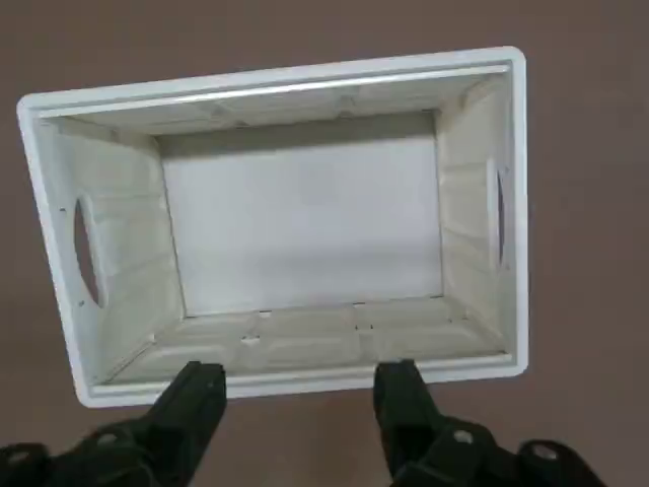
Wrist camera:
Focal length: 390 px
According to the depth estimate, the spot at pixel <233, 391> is 36 centimeters from the camera.
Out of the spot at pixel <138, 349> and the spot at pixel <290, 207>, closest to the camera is the spot at pixel <138, 349>.
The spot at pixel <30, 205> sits 55 centimeters from the camera.
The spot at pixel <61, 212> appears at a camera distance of 35 centimeters.
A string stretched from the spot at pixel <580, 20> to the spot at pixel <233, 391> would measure 61 centimeters.
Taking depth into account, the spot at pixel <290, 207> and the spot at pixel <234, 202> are 7 centimeters apart.
